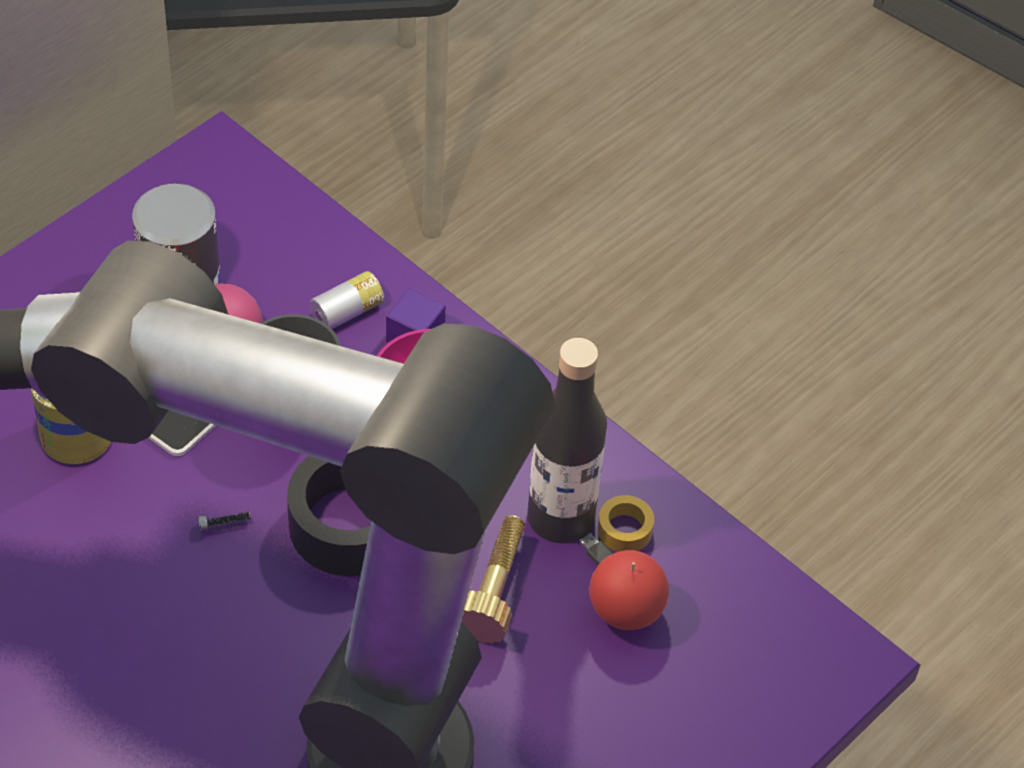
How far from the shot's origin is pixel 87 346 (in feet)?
5.617

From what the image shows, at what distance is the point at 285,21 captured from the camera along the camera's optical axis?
3.011m

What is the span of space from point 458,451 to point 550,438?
1.564 ft

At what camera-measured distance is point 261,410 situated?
64.41 inches

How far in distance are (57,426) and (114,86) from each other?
0.464m

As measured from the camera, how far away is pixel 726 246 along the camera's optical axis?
11.162 ft

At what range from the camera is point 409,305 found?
86.61 inches

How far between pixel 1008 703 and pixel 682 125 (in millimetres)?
1032

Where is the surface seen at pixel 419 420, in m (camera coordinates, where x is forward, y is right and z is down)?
(1.521, -0.059, 0.023)

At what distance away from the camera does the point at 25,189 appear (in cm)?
238.9

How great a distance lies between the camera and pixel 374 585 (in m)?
1.690

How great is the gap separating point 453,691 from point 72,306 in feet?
1.353

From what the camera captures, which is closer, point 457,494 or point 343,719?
point 457,494

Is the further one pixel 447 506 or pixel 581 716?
pixel 581 716

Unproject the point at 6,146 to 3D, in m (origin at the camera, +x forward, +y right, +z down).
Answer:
(2.326, -0.489, -0.230)

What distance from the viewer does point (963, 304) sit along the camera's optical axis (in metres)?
3.357

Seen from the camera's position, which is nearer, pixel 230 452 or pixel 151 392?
pixel 151 392
